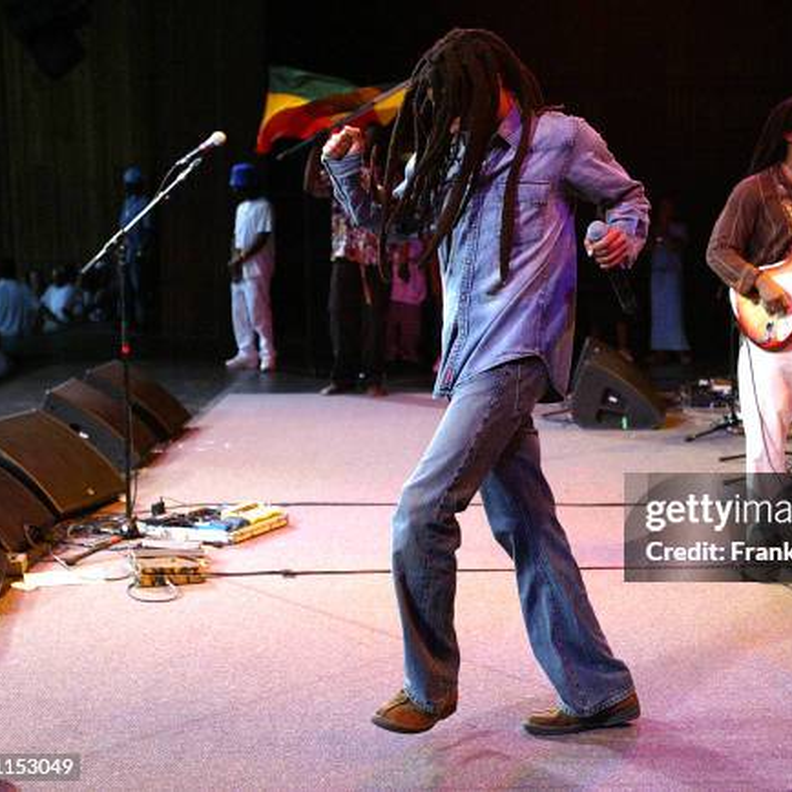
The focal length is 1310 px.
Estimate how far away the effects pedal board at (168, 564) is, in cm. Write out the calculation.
Edges: (131, 568), (206, 563)
Actual size ≈ 32.4 cm
Apparent size = √((206 - 131)² + (568 - 563)²) = 75 px
Distance = focal length × actual size / apparent size = 1310 × 32.4 / 75 = 565.9 cm
